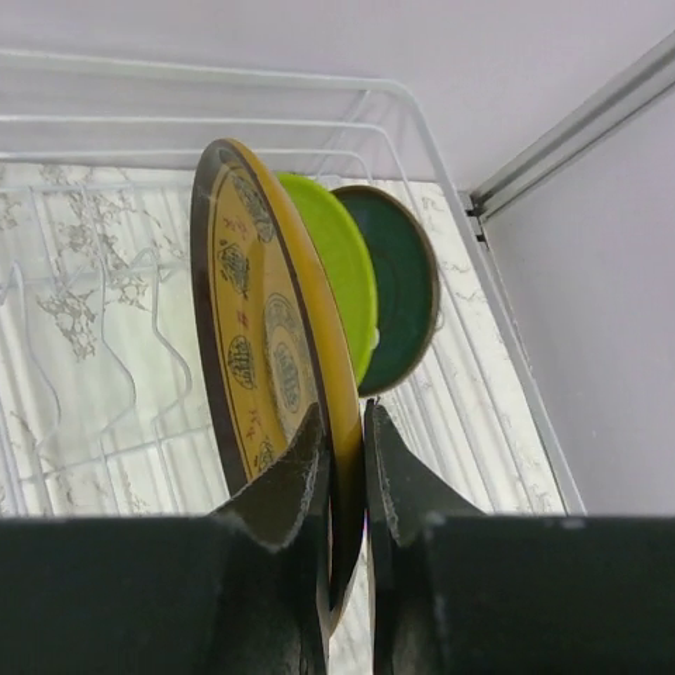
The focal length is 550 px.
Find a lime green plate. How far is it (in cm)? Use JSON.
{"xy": [332, 228], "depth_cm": 29.5}
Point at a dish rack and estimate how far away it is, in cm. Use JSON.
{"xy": [56, 387], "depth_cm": 32.9}
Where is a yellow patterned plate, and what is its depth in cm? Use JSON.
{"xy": [272, 341], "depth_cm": 20.1}
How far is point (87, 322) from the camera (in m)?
0.349
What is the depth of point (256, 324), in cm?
20.8
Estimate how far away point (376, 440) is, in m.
0.112
